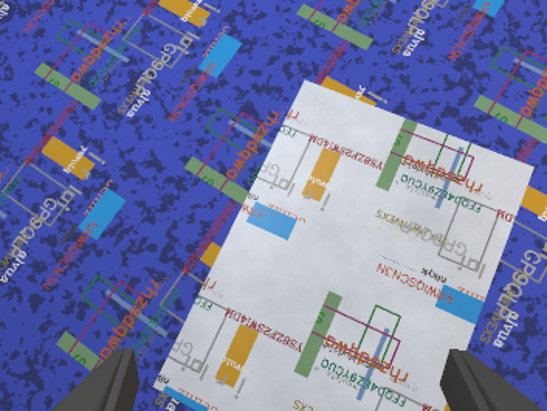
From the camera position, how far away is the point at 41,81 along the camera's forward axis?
1.445ft

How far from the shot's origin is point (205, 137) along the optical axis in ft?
1.367

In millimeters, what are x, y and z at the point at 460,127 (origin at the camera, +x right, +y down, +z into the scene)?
(162, -67, 408)

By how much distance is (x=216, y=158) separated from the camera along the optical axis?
1.347ft

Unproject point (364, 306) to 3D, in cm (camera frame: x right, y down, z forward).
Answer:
(7.3, 8.1, 37.0)

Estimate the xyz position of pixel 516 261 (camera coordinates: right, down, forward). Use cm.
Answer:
(19.5, 4.5, 37.5)

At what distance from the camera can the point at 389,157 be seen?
0.403 meters

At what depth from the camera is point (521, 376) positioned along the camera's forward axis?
352mm

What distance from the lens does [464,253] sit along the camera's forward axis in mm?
378

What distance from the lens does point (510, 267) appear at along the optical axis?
37.4 centimetres

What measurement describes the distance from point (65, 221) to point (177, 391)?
17.8 cm

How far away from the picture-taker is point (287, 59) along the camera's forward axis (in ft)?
1.424

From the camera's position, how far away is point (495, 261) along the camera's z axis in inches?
14.78
